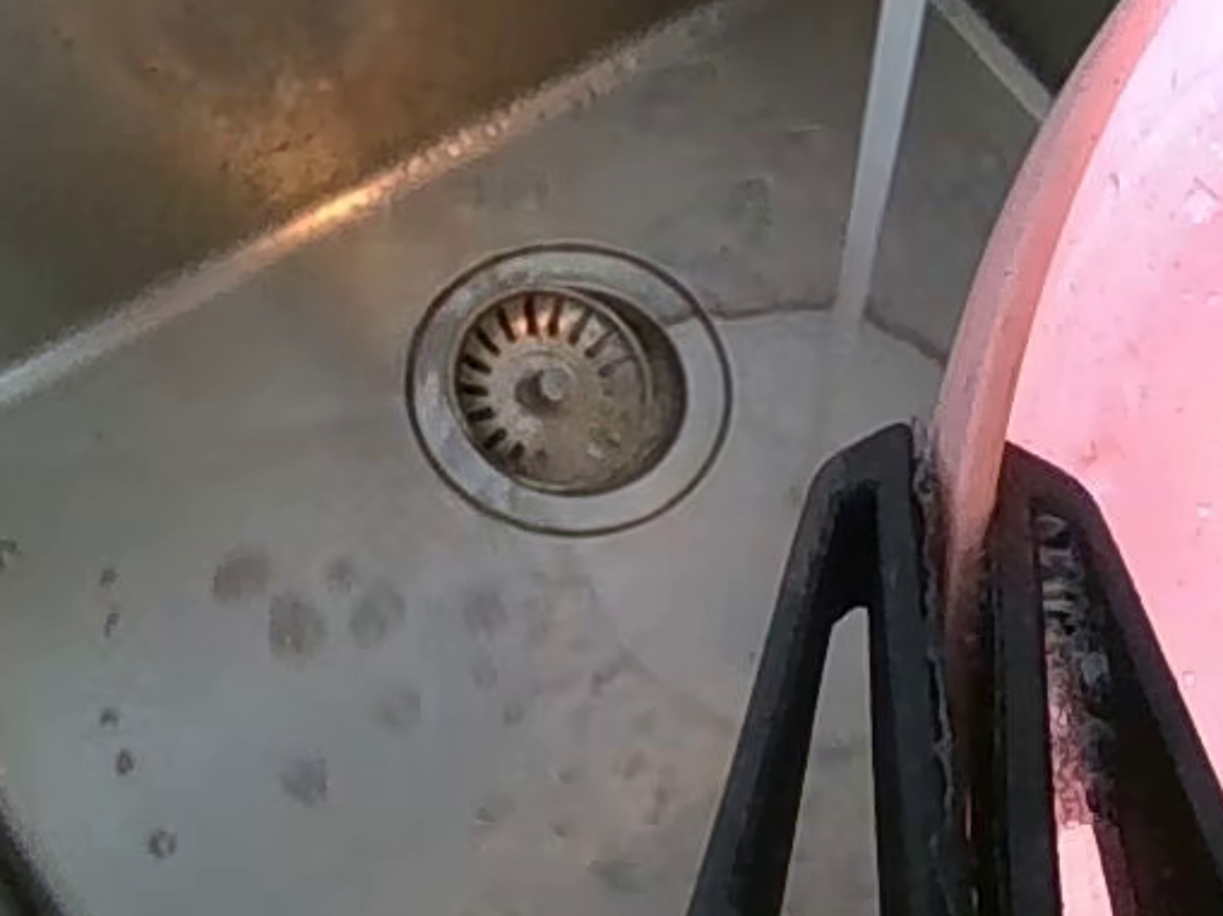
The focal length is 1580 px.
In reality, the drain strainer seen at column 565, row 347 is 4.5 inches wide.
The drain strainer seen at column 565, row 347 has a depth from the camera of 23.1 inches.
